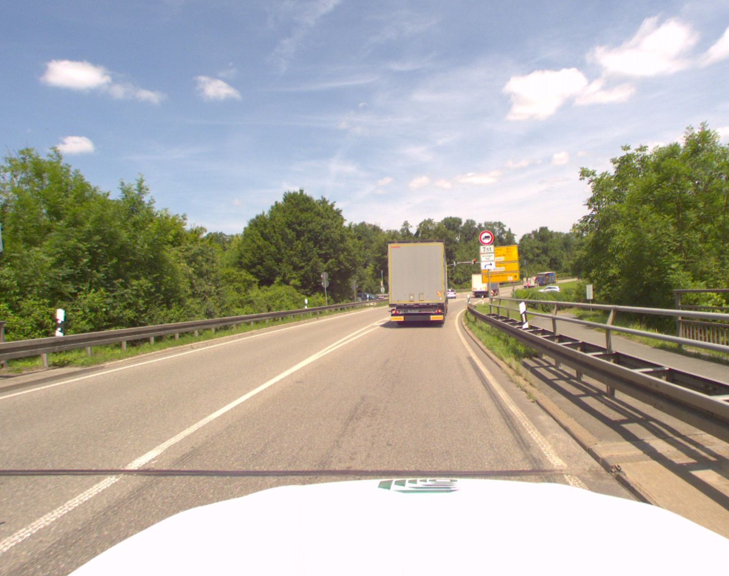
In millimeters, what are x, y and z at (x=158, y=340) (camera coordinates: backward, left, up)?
(-15647, 6198, -1596)

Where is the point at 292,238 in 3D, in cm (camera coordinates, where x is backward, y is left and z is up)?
(-4146, 575, 406)

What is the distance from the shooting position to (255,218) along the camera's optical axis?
148 ft

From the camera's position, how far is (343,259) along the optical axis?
47.0 metres

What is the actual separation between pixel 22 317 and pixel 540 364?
13.4 metres

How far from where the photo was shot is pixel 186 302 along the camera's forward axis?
70.8 ft

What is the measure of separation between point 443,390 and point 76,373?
24.6ft

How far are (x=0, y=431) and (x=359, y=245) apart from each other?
46101 mm

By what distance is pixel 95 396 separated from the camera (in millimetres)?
8026

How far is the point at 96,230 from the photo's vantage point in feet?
55.7

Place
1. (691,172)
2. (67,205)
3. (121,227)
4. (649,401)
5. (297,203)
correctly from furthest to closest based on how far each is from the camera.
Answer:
(297,203), (121,227), (67,205), (691,172), (649,401)

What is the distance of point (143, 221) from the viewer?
18.9 meters

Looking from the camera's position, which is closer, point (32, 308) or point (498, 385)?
point (498, 385)

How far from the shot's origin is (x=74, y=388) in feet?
28.9

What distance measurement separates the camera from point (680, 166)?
41.8ft

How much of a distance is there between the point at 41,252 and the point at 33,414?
32.6 feet

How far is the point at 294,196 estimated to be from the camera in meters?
44.8

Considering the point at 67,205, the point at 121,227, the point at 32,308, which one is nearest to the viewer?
the point at 32,308

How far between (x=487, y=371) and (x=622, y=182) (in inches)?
573

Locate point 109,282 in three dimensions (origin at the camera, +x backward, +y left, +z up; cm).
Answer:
(-1706, 829, 18)

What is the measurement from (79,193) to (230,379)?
11479 millimetres

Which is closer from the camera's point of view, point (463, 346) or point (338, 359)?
point (338, 359)

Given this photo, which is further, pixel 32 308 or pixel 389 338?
pixel 389 338
